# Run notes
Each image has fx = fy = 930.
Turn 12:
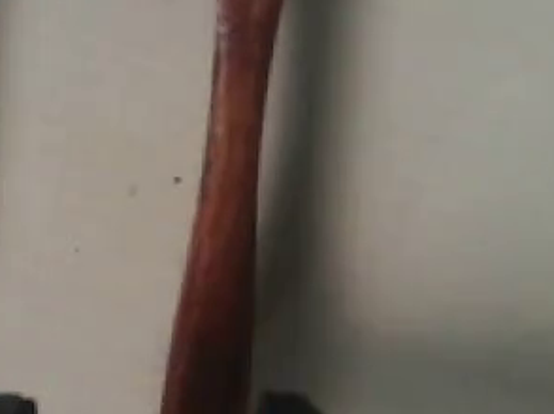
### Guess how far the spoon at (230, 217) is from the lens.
I'd say 14 centimeters.

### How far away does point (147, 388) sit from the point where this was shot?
Close to 16 centimeters.

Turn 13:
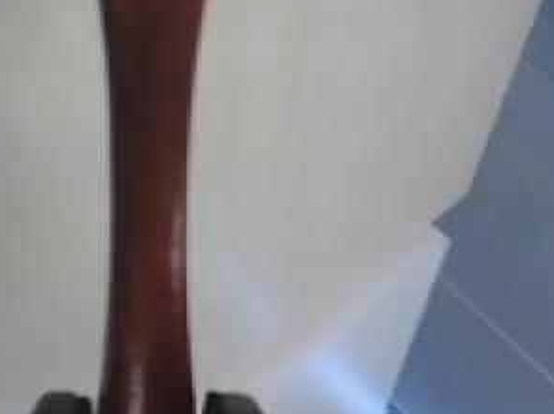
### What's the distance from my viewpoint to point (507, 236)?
Roughly 117 centimeters.

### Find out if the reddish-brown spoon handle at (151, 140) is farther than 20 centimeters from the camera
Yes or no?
No.

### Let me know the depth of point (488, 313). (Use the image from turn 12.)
Depth: 16 centimeters.

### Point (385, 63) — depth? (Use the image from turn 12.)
14 centimeters, roughly.

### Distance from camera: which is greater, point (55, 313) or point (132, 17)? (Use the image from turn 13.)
I think point (55, 313).

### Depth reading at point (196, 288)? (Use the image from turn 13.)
Point (196, 288) sits about 42 centimeters away.

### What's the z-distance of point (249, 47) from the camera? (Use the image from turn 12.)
Point (249, 47) sits about 13 centimeters away.

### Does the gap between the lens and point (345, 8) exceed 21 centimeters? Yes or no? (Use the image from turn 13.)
Yes.

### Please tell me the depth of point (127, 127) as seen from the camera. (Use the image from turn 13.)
I'd say 10 centimeters.

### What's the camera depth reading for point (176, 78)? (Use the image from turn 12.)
Around 14 centimeters.

